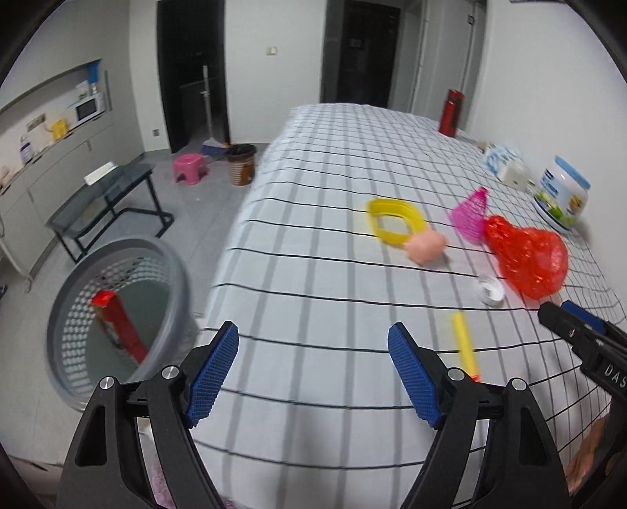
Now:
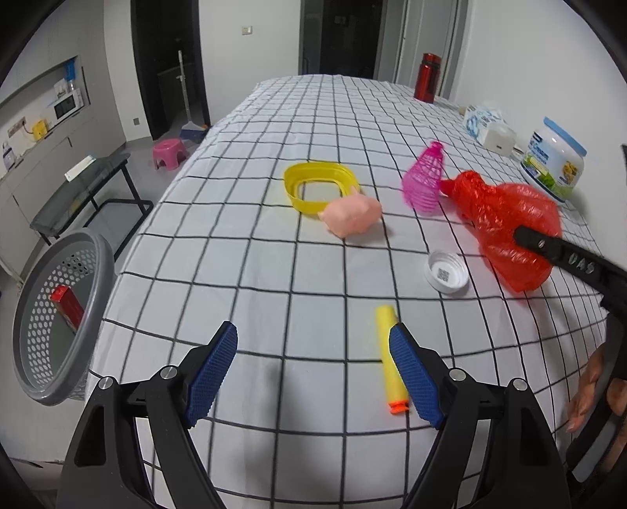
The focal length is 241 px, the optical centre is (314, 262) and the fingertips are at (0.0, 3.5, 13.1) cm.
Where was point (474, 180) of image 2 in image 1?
[503, 223]
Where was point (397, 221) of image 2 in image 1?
[452, 251]
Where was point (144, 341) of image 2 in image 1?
[267, 348]
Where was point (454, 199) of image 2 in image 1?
[488, 235]
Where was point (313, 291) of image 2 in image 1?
[408, 303]
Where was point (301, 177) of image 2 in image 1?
[375, 210]
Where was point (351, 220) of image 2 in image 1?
[429, 250]
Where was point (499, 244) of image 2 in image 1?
[524, 270]
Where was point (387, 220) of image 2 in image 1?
[445, 250]
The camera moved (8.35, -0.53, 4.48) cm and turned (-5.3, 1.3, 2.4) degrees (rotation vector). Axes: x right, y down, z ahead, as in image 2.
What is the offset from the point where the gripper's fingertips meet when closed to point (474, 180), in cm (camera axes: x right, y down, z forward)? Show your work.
Same point in image 1: (503, 223)
Lens distortion: too large to triangulate
Depth ≈ 19.2 cm
Right of the camera ≈ 16.0 cm
Down from the camera ≈ -8.2 cm
From the fingertips = (right, down, depth) − fingertips = (16.0, -8.2, 19.2) − (0.0, 3.5, 13.1) = (16.0, -11.7, 6.1) cm
Between the fingers? no
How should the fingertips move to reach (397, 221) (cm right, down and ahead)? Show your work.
Same point in image 1: (452, 251)
Lens distortion: too large to triangulate
Depth ≈ 21.8 cm
Right of the camera ≈ 7.9 cm
Down from the camera ≈ -3.9 cm
From the fingertips = (right, down, depth) − fingertips = (7.9, -3.9, 21.8) − (0.0, 3.5, 13.1) = (7.9, -7.4, 8.7) cm
Between the fingers? no
